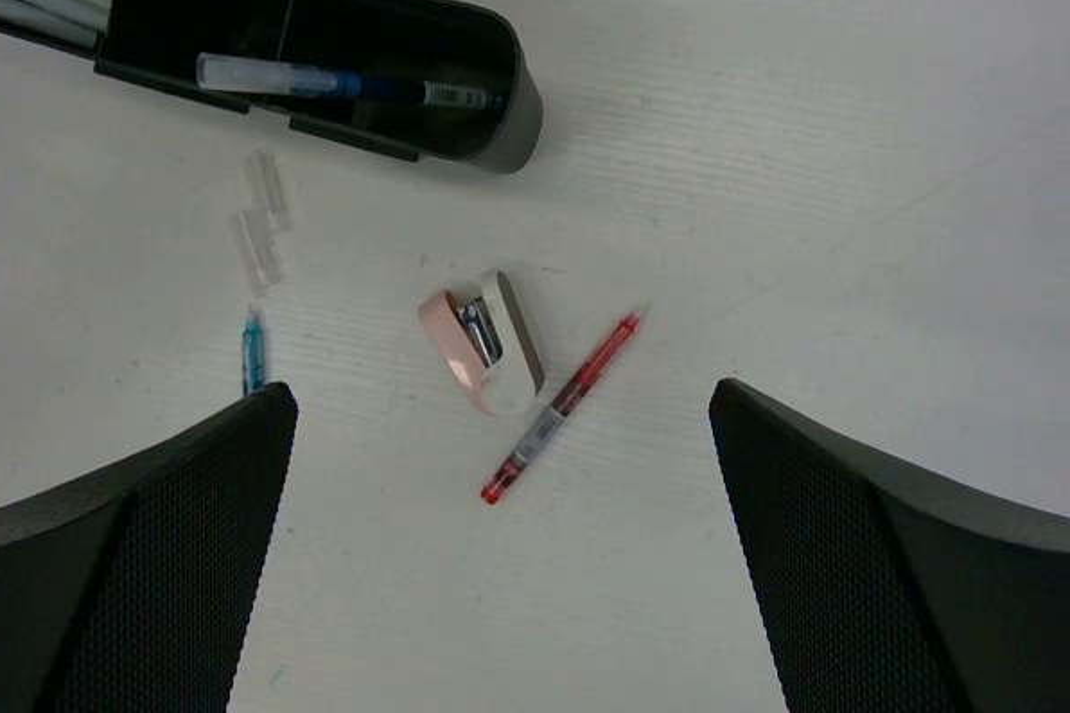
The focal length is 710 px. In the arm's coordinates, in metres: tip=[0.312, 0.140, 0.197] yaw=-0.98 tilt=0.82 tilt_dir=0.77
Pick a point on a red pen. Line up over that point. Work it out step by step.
Red pen: pixel (534, 442)
Going straight down, the gripper lands at: (581, 300)
Offset right in the image ≈ -0.021 m
Offset up in the image ≈ -0.068 m
Image right, in the arm's axes = (cos(yaw), sin(yaw)) = (cos(-0.98), sin(-0.98)) = (0.557, -0.830)
Image up, in the arm's axes = (-sin(yaw), cos(yaw)) = (0.830, 0.557)
Move = offset right × image right + offset up × image up = -0.021 × (0.557, -0.830) + (-0.068) × (0.830, 0.557) = (-0.068, -0.020) m
Target = tip + move = (0.312, 0.140) + (-0.068, -0.020) = (0.244, 0.120) m
Distance to move = √((-0.068)² + (-0.020)²) = 0.071 m
Already lined up (within 0.02 m)? 0.071 ≥ 0.02, so no
